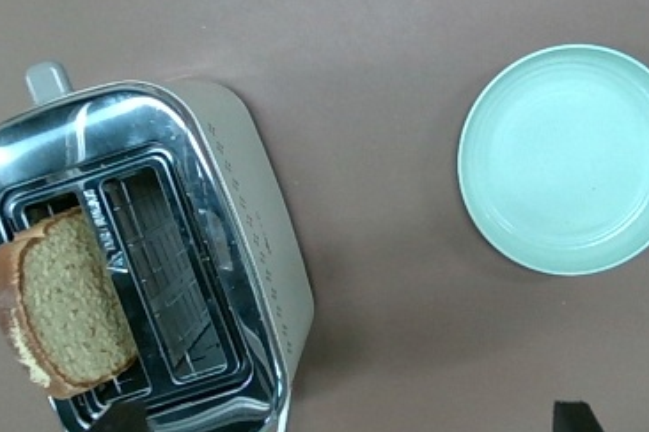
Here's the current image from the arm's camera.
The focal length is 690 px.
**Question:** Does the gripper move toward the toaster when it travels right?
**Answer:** No.

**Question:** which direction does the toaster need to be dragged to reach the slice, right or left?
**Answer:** Left.

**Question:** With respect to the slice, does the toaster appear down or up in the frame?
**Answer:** Up.

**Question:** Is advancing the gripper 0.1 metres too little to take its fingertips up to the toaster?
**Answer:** Yes.

